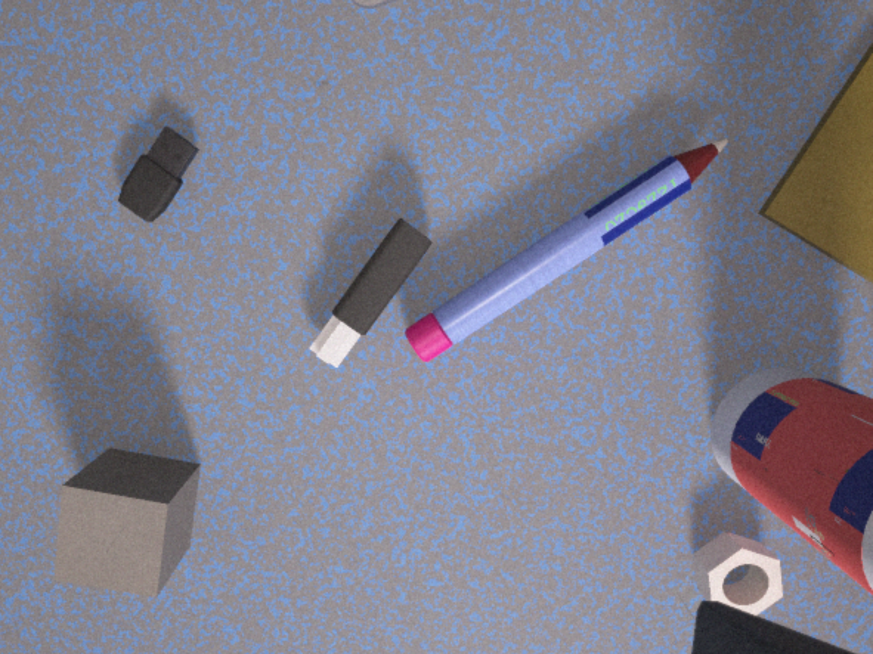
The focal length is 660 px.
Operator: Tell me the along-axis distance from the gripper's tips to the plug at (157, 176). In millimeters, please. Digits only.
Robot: 146
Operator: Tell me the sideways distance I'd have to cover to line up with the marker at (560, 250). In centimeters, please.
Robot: 6.2 to the right
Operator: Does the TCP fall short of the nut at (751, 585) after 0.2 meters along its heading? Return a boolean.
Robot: false
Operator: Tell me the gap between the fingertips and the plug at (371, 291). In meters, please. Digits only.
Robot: 0.141
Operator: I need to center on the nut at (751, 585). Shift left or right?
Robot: right
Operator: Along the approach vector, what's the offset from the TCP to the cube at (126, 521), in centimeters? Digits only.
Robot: 11.8
